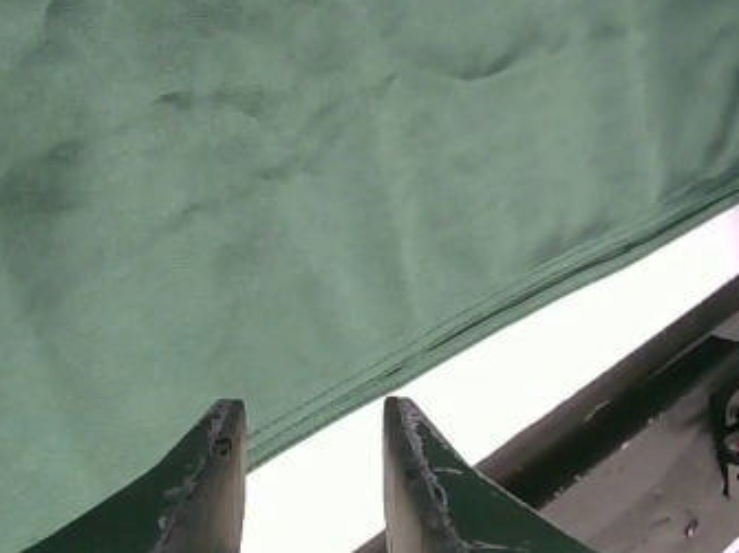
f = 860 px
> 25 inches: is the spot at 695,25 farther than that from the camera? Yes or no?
No.
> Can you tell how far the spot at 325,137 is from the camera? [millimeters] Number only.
268
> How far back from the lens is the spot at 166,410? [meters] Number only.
0.253
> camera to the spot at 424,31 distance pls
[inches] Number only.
11.1
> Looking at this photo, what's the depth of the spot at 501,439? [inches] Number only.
13.9
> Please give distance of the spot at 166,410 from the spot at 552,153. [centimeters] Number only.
17.7
